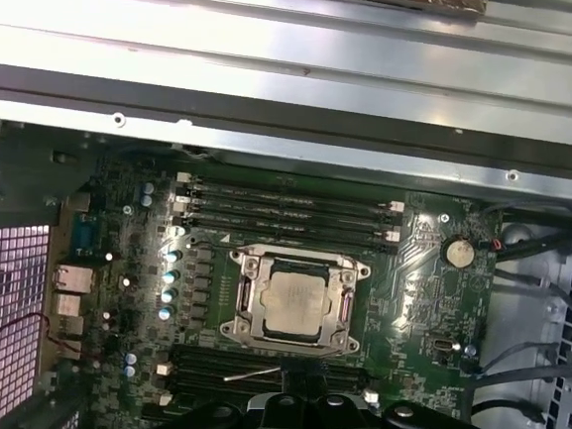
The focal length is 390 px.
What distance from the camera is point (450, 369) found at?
0.971 feet

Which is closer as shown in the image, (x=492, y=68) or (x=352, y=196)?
(x=352, y=196)

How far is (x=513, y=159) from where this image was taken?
140 millimetres

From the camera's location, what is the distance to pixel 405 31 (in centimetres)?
31.7

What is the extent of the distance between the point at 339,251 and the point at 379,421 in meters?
0.185

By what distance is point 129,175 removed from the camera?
28.9 centimetres

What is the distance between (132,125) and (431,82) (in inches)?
10.17

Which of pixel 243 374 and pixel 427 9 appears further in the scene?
pixel 427 9

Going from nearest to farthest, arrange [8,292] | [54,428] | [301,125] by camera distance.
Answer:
[301,125] → [8,292] → [54,428]

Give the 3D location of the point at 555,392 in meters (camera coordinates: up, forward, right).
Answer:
(-0.139, 0.300, 0.209)

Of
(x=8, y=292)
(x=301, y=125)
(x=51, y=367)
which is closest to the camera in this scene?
(x=301, y=125)

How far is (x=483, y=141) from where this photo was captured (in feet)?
0.457

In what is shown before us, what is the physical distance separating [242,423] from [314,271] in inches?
7.19

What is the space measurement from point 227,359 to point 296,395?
183 millimetres

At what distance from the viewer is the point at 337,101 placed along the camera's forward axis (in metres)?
0.317

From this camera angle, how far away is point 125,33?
1.021 ft

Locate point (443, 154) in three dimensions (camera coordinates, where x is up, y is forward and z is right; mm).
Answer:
(21, 140, 56)

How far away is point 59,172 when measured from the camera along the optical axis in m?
0.207

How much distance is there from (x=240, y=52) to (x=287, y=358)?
24.1 centimetres

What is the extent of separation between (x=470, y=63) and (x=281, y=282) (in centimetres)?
23.0

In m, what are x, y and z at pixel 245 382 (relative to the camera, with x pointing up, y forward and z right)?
(-0.126, 0.289, -0.030)

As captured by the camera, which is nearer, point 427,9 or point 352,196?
point 352,196

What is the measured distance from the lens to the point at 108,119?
0.137 m
